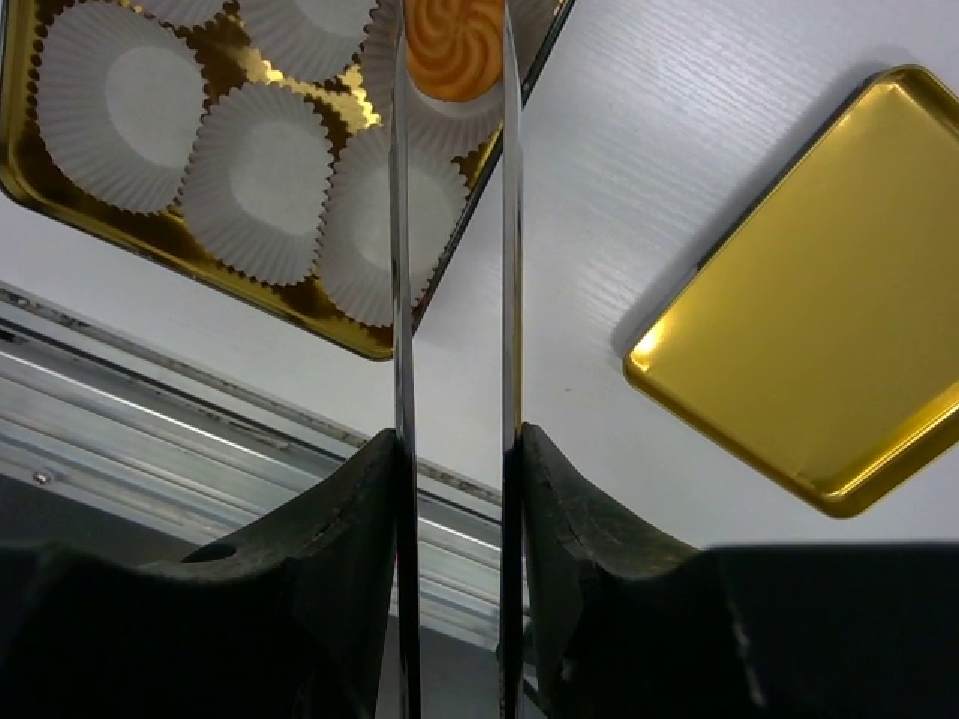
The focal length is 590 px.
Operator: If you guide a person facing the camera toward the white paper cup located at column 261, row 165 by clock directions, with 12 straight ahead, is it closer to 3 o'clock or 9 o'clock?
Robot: 3 o'clock.
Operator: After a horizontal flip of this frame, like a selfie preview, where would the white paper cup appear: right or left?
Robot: Right.
